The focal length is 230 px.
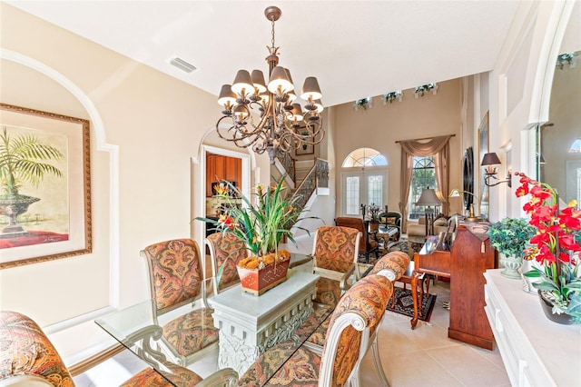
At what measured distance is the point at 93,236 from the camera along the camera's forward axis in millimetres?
2217

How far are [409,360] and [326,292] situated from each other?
957 mm

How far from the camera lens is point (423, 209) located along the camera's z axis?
25.2ft

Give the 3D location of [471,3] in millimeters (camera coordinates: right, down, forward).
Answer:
(1389, -1459, 1774)

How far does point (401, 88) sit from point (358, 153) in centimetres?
568

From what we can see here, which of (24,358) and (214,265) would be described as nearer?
(24,358)

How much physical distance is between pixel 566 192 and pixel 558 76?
2.15ft

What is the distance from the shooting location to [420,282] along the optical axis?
114 inches

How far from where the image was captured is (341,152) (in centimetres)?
881

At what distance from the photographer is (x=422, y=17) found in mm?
1914

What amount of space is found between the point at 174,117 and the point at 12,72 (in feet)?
4.27

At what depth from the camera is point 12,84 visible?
1.79 m

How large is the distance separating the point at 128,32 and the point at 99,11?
24cm

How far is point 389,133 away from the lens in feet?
26.3

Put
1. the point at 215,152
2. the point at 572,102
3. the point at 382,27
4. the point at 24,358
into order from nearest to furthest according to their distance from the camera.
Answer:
the point at 24,358 → the point at 572,102 → the point at 382,27 → the point at 215,152

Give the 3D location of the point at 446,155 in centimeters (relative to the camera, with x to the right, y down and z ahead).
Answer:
(482, -117, 716)

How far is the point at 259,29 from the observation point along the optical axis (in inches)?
81.0

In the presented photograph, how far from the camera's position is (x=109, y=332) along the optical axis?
1.42 m

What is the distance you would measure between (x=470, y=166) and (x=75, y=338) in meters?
6.11

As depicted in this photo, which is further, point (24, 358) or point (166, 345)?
point (166, 345)

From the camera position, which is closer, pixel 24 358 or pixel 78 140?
pixel 24 358

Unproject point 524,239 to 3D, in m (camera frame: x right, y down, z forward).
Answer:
(1.50, 0.29, 1.49)

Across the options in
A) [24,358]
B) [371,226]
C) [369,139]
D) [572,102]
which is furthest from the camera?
[369,139]
